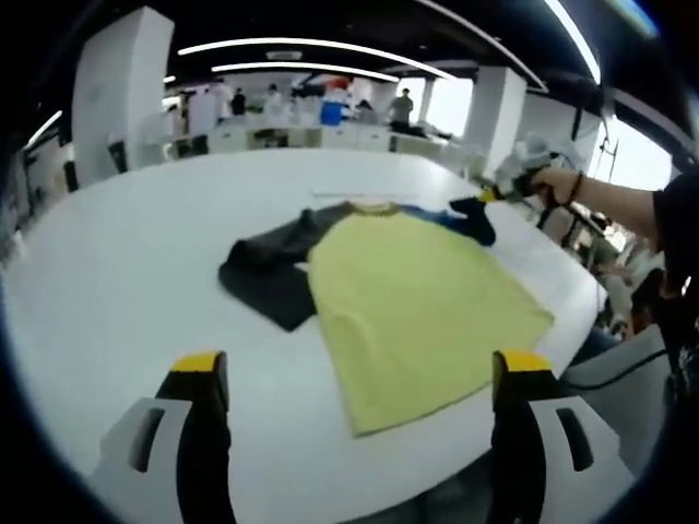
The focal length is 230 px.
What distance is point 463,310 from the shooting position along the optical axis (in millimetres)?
299

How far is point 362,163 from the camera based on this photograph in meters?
0.880

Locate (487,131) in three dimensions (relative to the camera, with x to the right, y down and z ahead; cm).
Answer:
(235.5, -228.0, 329.3)

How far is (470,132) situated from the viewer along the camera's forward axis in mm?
3698

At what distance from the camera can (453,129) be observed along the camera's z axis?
444.3 cm

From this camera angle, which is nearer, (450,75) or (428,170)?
(428,170)

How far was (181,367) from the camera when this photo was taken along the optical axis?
2.74 inches

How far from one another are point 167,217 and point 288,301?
394mm

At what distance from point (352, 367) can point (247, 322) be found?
12.8 cm

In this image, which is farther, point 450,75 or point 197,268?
point 450,75

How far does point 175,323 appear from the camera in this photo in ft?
0.683

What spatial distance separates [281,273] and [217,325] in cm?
11.4

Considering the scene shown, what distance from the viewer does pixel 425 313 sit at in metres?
0.287

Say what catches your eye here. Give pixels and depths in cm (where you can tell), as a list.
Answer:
- dark grey sleeve [268, 280]: 29.1 cm
- blue sleeve [473, 222]: 46.9 cm
- white table [121, 273]
- tan collar [374, 207]: 52.0 cm
- shirt [411, 299]: 30.5 cm

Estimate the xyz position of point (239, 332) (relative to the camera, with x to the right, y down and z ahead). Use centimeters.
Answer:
(-13.2, 8.4, 22.5)

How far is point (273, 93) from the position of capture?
4733 millimetres

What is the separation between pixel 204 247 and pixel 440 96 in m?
6.257
